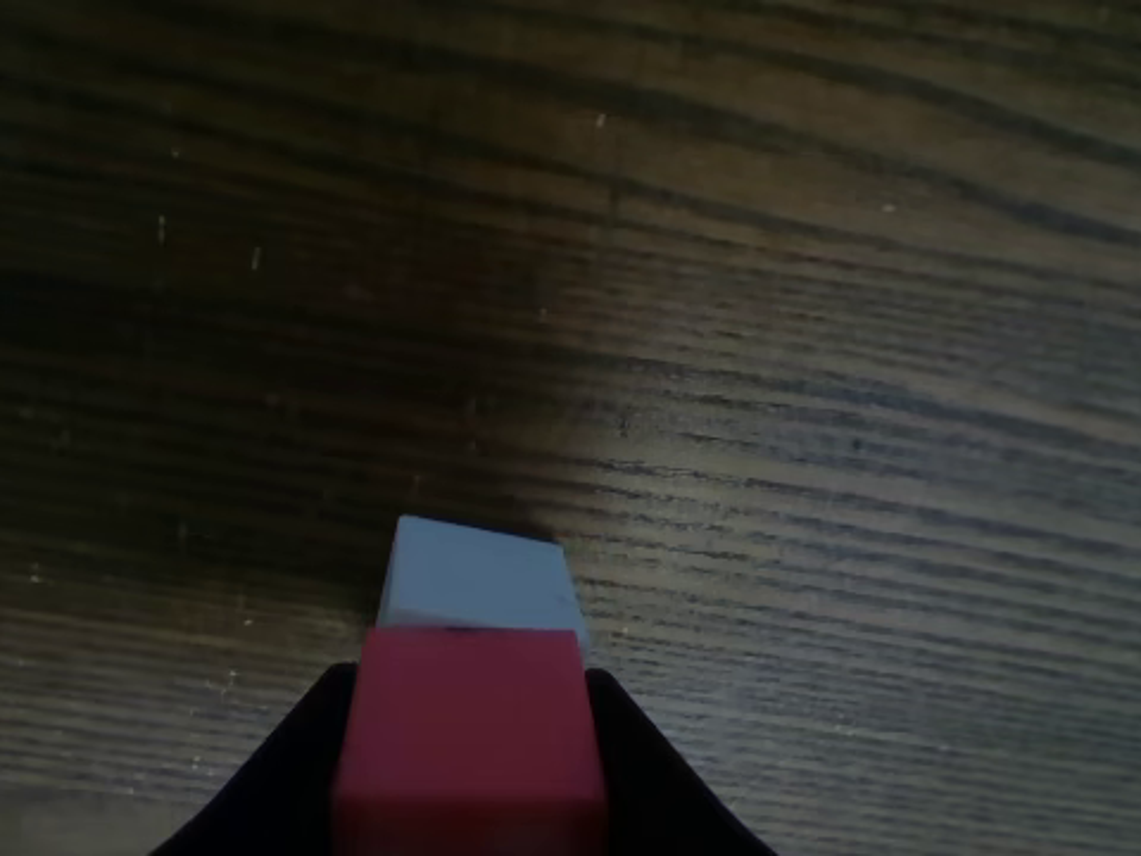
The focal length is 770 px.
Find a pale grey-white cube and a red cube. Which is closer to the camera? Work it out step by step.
Pale grey-white cube: pixel (471, 578), depth ≈ 10.5 cm
Red cube: pixel (467, 762), depth ≈ 7.3 cm
Comparison: 7.3 < 10.5
Answer: red cube
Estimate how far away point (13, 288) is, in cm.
10.6
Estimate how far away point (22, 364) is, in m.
0.109
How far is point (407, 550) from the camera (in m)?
0.110
